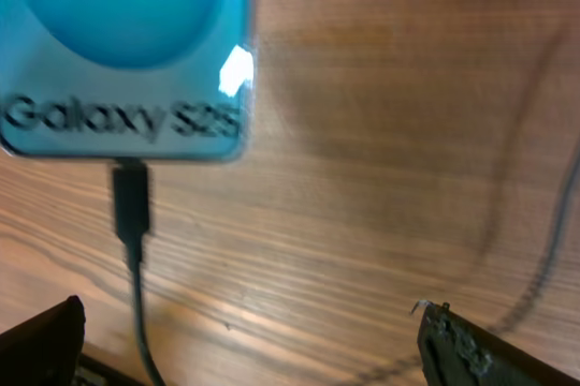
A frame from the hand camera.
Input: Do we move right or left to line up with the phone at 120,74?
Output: Left
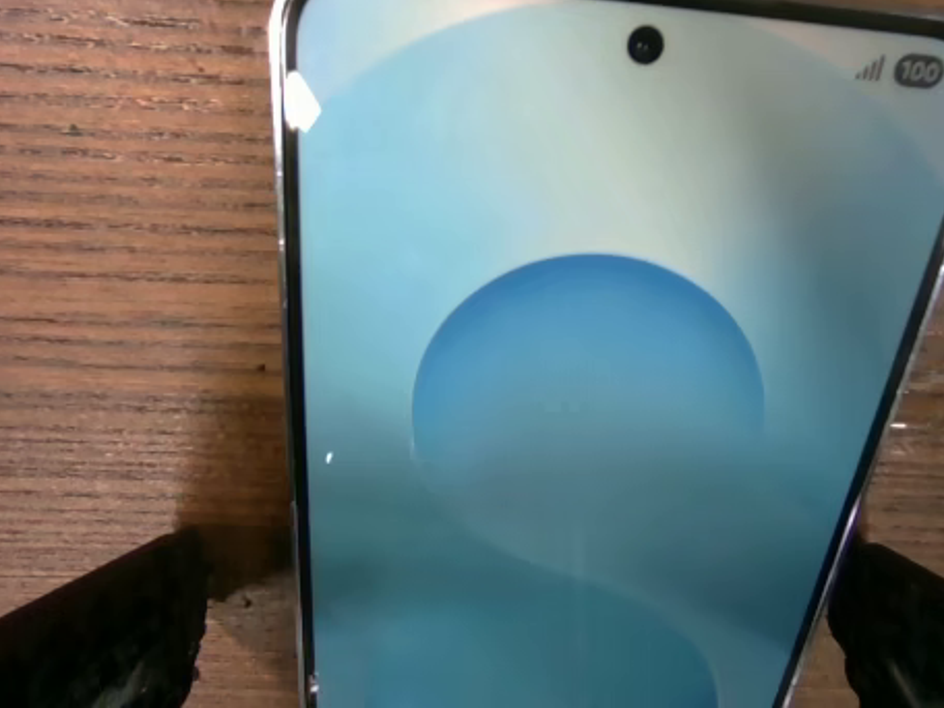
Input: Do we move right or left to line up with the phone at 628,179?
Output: Right
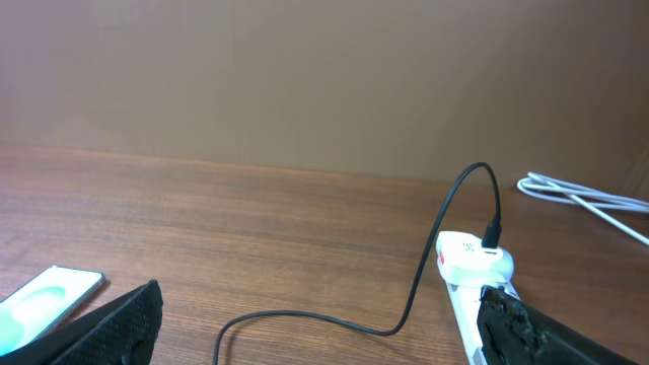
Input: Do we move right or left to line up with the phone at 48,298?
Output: Left
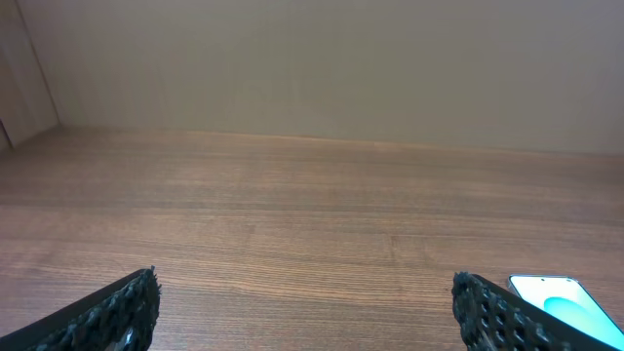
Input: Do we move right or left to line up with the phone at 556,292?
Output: Right
